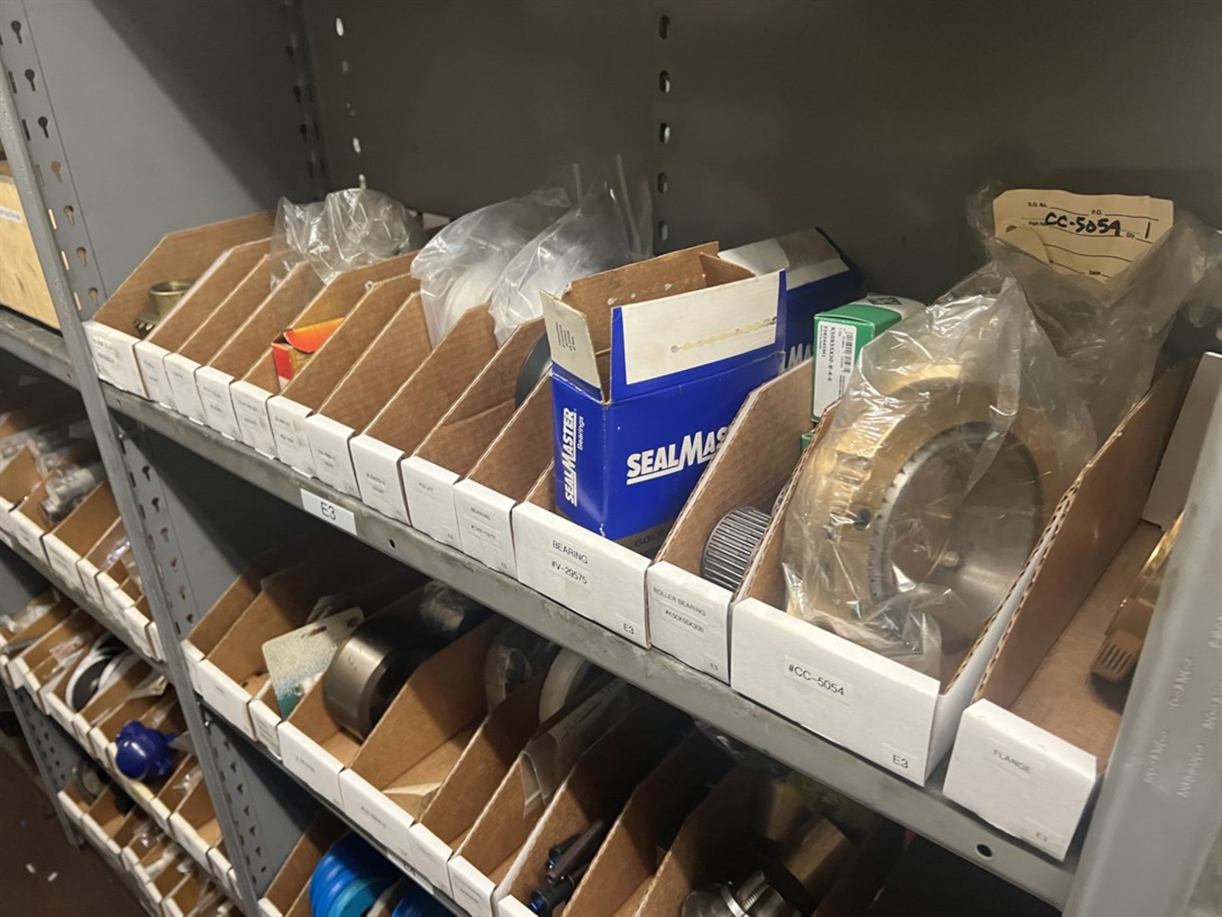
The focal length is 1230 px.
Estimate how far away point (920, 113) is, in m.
0.825
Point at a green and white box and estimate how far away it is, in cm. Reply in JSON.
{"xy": [849, 341], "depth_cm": 72.6}
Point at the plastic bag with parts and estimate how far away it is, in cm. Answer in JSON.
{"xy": [936, 476], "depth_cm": 65.6}
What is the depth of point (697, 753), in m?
0.965
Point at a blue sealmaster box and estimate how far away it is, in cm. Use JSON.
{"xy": [654, 383], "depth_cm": 70.3}
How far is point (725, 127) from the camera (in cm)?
93.9
